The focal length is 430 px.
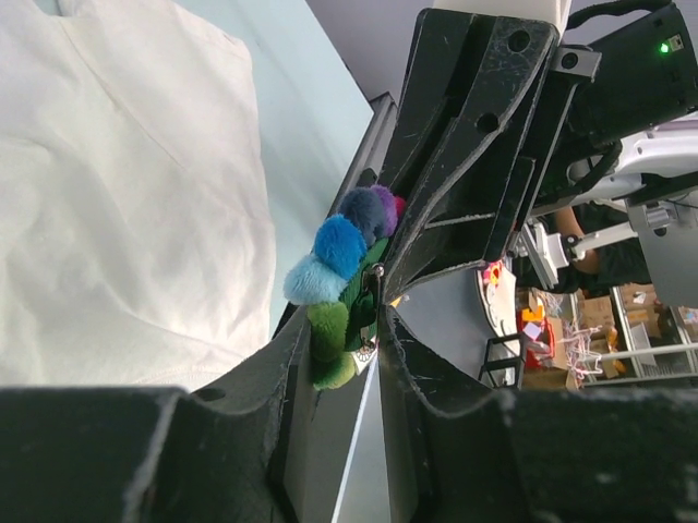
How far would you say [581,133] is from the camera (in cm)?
24.1

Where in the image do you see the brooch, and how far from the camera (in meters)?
(333,256), 0.121 meters

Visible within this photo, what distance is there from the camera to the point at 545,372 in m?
3.664

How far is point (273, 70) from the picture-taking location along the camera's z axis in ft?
1.506

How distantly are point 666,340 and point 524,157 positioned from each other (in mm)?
4468

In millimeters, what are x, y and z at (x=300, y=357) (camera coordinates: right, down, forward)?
(-12, 21, 98)

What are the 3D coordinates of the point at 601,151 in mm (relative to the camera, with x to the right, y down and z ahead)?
(156, -71, 265)

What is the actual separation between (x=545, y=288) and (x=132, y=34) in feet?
4.747

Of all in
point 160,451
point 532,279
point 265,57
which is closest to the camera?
point 160,451

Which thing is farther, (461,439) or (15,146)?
(15,146)

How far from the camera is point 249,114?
0.402m

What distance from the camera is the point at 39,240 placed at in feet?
0.758

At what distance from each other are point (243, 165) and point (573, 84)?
276mm

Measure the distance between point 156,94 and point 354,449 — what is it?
352 mm

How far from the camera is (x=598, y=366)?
3.918 m

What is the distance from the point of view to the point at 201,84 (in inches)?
14.16

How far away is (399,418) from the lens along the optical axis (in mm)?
81

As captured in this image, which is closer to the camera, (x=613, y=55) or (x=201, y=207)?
(x=613, y=55)
